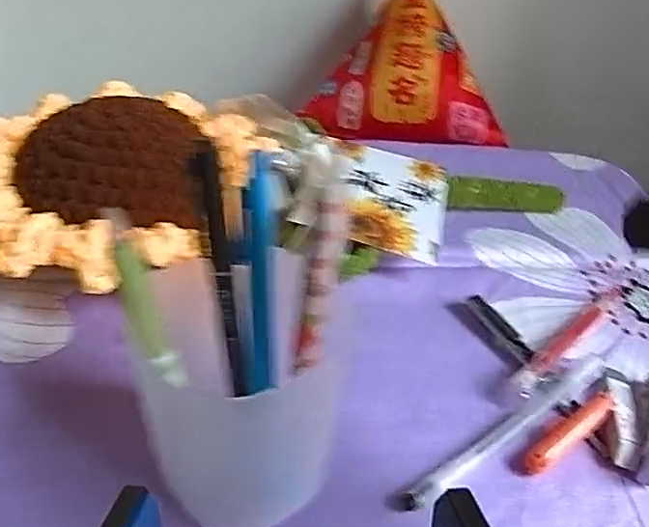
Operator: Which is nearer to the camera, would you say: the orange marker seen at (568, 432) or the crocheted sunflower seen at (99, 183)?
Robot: The orange marker.
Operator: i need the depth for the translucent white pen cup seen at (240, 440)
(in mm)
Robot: 179 mm.
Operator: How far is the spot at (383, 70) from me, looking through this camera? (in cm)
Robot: 56.0 cm.
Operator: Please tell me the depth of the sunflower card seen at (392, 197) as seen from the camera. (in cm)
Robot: 38.8 cm.
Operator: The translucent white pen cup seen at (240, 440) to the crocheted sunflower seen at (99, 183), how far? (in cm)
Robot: 19.1 cm.
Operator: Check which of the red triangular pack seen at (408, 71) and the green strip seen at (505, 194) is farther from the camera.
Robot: The red triangular pack.
